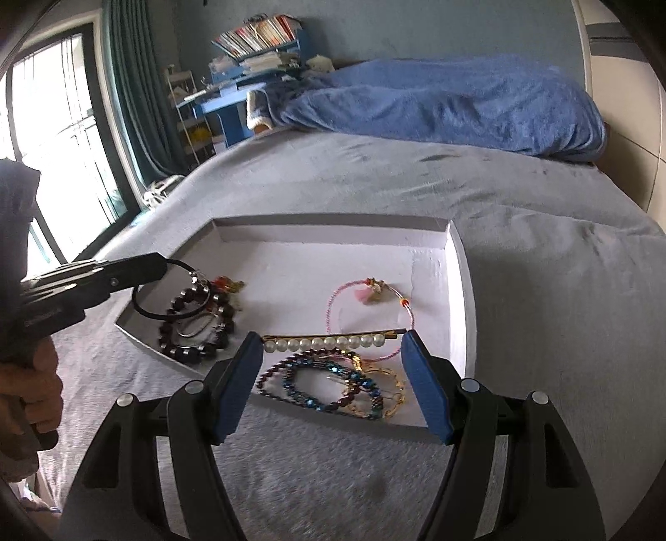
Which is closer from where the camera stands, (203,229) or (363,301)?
(363,301)

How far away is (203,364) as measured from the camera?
0.181m

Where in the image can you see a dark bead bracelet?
(196, 329)

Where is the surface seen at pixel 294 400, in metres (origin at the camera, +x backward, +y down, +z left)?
(-0.153, 0.084, 0.024)

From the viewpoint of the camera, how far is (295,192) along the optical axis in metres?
0.430

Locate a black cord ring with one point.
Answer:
(134, 299)

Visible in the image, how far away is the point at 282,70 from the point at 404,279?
51.55 inches

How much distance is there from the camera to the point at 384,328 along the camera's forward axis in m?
0.187

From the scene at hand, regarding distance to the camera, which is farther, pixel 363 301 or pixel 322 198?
pixel 322 198

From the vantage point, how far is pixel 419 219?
0.766 ft

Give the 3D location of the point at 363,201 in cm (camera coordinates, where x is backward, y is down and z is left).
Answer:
(-36.7, -10.5, -4.9)

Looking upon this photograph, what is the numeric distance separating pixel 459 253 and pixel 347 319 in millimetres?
106

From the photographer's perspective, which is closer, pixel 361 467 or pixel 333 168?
pixel 361 467

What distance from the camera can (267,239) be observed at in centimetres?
30.3

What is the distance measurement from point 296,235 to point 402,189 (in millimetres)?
203

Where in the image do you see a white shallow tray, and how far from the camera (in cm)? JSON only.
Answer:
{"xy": [333, 223], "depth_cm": 26.5}

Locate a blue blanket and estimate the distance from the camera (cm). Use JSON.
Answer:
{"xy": [450, 108], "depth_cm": 64.8}

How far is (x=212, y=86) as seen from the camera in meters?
1.160

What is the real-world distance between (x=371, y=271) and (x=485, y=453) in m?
0.200

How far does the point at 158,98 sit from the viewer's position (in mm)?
1304

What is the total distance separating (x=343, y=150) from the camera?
0.606m

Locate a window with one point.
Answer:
(54,137)

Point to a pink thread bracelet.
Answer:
[376, 291]
